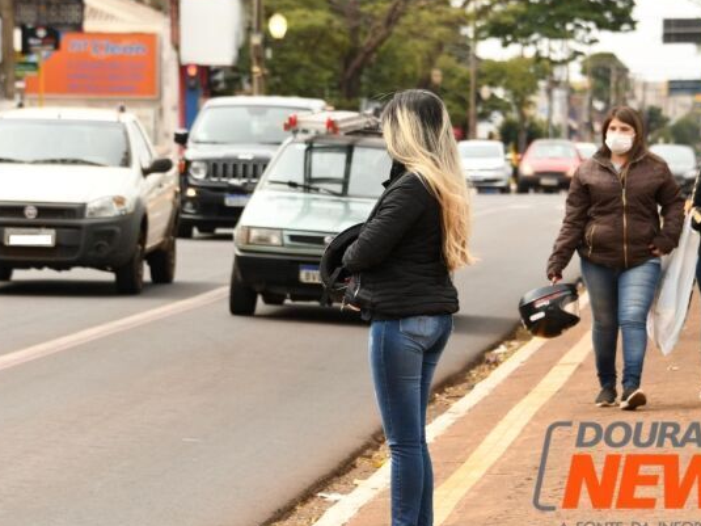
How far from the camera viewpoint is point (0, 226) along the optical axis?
64.6 feet

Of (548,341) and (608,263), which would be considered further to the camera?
(548,341)

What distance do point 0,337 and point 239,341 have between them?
1757 mm

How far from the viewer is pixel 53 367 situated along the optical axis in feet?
47.3

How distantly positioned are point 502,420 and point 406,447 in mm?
4629

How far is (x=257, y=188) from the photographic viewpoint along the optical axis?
19222mm

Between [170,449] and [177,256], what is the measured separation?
15816 millimetres

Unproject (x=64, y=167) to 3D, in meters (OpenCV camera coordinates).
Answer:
(-2.65, -0.89, 20.53)

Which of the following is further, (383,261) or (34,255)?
(34,255)

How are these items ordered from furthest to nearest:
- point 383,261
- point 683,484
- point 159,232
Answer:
point 159,232 → point 683,484 → point 383,261

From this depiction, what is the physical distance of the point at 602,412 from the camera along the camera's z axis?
39.9 ft

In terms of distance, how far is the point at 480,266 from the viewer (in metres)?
26.1

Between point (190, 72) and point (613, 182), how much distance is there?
4674cm

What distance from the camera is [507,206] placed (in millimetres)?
45313

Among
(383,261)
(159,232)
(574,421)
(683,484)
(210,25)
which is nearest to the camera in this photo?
(383,261)

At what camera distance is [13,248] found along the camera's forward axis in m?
19.7

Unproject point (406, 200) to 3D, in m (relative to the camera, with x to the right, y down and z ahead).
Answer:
(0.19, -0.21, 7.36)

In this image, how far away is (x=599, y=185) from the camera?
12.3 meters

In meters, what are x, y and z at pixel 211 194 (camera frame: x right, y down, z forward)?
(-1.91, -0.94, 30.35)

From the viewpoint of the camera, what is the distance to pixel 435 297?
24.6 feet

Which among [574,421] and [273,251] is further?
[273,251]

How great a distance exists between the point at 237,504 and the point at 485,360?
670 centimetres

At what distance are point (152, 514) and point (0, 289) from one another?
11.6 meters
